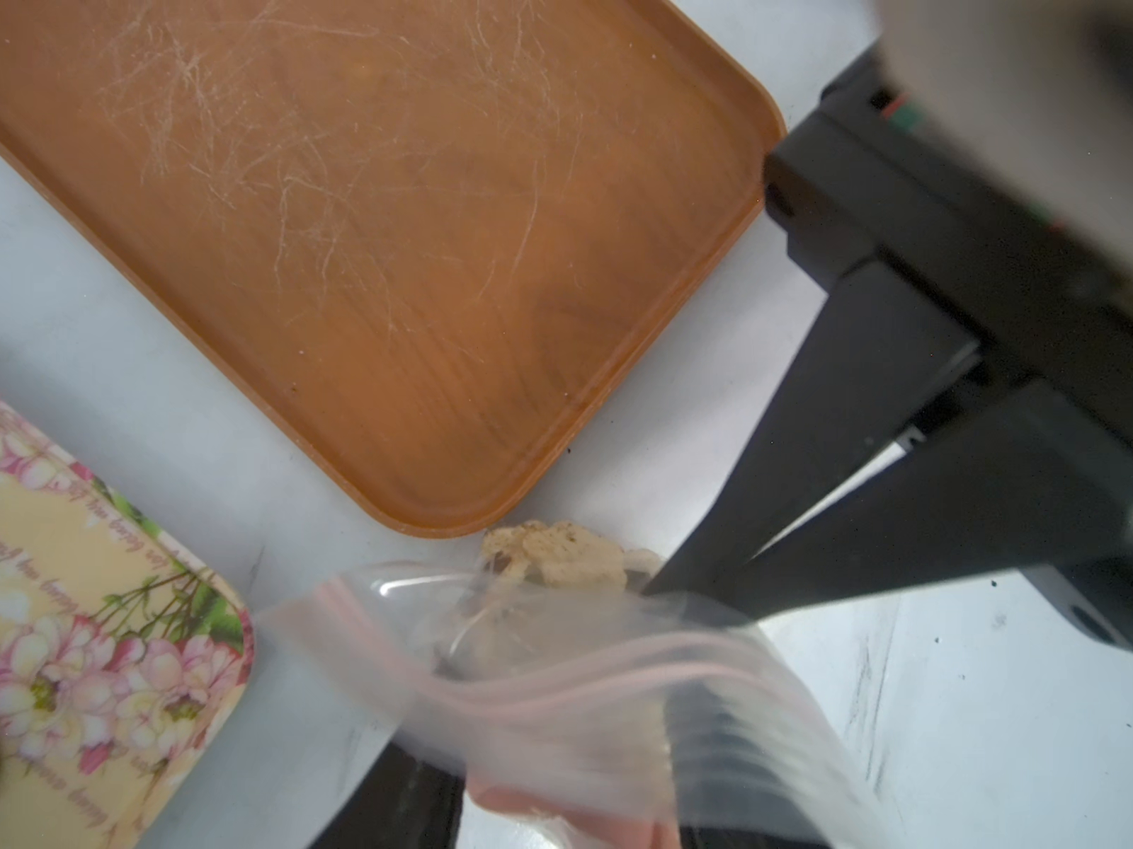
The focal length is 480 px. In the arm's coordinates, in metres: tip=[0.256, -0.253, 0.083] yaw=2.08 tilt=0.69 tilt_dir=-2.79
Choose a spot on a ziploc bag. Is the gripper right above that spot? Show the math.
Ziploc bag: pixel (471, 656)
Where the gripper would land: (543, 617)
Error right in the image ≈ -0.020 m
Error up in the image ≈ 0.008 m (as if seen from straight overhead; perspective puts the point's pixel below the landing spot)
Image right, in the arm's axes = (cos(yaw), sin(yaw)) = (cos(2.08), sin(2.08)) = (-0.487, 0.873)
Image up, in the arm's axes = (-sin(yaw), cos(yaw)) = (-0.873, -0.487)
Move = error right × image right + error up × image up = -0.020 × (-0.487, 0.873) + 0.008 × (-0.873, -0.487) = (0.003, -0.021) m
Target = tip + move = (0.256, -0.253) + (0.003, -0.021) = (0.259, -0.274) m
Distance to move = √(0.003² + (-0.021)²) = 0.021 m
Lined up (within 0.02 m)? 0.021 ≥ 0.02, so no
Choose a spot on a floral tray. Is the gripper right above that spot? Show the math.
Floral tray: pixel (74, 634)
Where the gripper would land: (543, 617)
Error right in the image ≈ -0.140 m
Error up in the image ≈ -0.001 m
Image right, in the arm's axes = (cos(yaw), sin(yaw)) = (cos(2.08), sin(2.08)) = (-0.487, 0.873)
Image up, in the arm's axes = (-sin(yaw), cos(yaw)) = (-0.873, -0.487)
Move = error right × image right + error up × image up = -0.140 × (-0.487, 0.873) + (-0.001) × (-0.873, -0.487) = (0.069, -0.122) m
Target = tip + move = (0.256, -0.253) + (0.069, -0.122) = (0.325, -0.375) m
Distance to move = √(0.069² + (-0.122)²) = 0.140 m
Lined up (within 0.02 m)? 0.140 ≥ 0.02, so no
